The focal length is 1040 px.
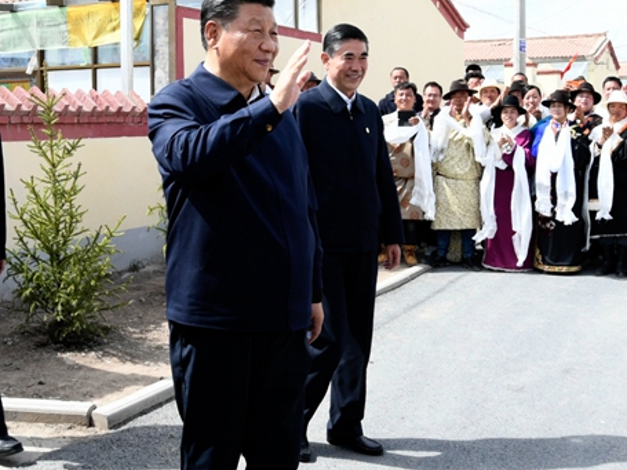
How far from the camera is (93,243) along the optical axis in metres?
7.20

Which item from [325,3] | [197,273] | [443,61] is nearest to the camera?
[197,273]

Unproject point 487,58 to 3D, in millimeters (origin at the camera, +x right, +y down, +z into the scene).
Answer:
(6971, -7066, 41612)

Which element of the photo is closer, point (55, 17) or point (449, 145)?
point (449, 145)

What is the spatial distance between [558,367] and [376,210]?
2.17 meters

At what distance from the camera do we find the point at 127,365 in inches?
260

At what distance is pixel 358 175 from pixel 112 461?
5.80 ft

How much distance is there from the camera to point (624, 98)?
1046 centimetres

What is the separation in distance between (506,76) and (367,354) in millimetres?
32669

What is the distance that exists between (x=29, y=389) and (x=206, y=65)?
3.31 m

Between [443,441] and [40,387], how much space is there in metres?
2.44

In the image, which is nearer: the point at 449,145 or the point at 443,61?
the point at 449,145

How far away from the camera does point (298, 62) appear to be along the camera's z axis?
289 centimetres

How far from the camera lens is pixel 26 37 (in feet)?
51.7

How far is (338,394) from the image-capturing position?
4919 mm

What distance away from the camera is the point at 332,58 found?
4.81 m

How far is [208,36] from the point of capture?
130 inches

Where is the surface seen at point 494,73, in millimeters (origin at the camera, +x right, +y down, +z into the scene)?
(7029, -6265, 40334)

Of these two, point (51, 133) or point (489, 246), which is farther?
point (489, 246)

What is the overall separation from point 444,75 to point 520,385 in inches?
691

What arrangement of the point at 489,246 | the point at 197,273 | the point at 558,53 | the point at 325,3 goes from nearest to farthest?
the point at 197,273
the point at 489,246
the point at 325,3
the point at 558,53

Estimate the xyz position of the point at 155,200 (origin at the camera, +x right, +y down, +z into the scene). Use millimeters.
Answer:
(-1566, -340, 10341)

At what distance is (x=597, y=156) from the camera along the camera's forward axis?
10635mm
